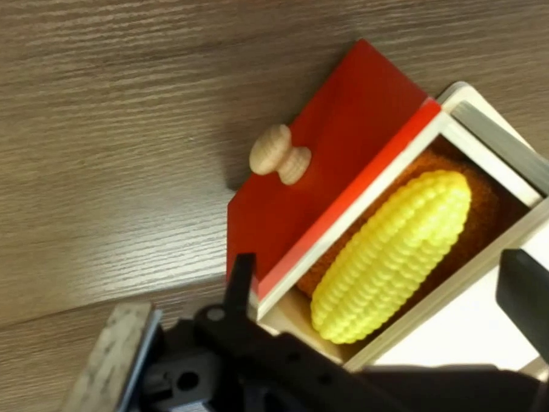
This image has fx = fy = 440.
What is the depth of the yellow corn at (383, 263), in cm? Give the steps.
Real size ~ 9.1 cm
Edges: (321, 334), (462, 175)
Size in the image = sqrt((462 - 321)**2 + (334 - 175)**2) = 213 px
Depth = focal length * real size / size in the image = 440 * 9.1 / 213 = 18.8 cm
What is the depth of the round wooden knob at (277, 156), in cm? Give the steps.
Real size ~ 2.6 cm
Edges: (258, 137), (299, 178)
Size in the image = sqrt((299 - 258)**2 + (178 - 137)**2) = 58 px
Depth = focal length * real size / size in the image = 440 * 2.6 / 58 = 19.7 cm
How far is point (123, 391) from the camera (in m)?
0.086
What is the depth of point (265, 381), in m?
0.088
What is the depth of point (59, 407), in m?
0.349
